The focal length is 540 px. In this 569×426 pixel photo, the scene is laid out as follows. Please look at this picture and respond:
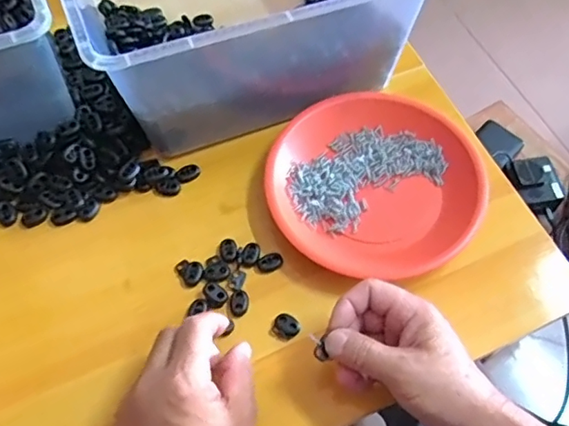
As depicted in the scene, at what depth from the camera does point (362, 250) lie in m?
0.47

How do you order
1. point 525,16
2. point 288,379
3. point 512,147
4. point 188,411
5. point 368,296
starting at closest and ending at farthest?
point 188,411 < point 368,296 < point 288,379 < point 512,147 < point 525,16

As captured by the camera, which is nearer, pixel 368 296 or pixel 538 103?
pixel 368 296

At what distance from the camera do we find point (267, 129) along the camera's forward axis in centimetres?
53.0

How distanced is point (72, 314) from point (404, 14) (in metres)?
0.40

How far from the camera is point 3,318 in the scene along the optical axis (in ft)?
1.54

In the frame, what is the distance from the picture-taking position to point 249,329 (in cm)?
44.3

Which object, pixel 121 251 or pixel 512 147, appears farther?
pixel 512 147

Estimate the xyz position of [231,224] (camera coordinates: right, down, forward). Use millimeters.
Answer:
(-46, 11, 494)

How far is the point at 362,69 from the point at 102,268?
30.3 centimetres

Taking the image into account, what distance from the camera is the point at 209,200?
0.51 metres

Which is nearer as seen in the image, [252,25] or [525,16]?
[252,25]

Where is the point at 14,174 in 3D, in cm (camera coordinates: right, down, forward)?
(-23.6, -3.4, 51.3)

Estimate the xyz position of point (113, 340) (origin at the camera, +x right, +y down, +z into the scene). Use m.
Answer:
(-0.137, 0.104, 0.456)

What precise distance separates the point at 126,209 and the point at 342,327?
0.773 feet

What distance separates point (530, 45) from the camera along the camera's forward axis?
64.98 inches

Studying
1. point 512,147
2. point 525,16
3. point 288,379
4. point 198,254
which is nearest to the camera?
point 288,379

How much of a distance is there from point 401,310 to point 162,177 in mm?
258

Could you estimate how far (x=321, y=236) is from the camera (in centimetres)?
47.3

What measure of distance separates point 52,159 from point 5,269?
10.3cm

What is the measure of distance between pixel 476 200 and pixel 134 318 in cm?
30.9

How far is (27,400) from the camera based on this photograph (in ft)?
1.42

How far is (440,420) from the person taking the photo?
1.118 ft
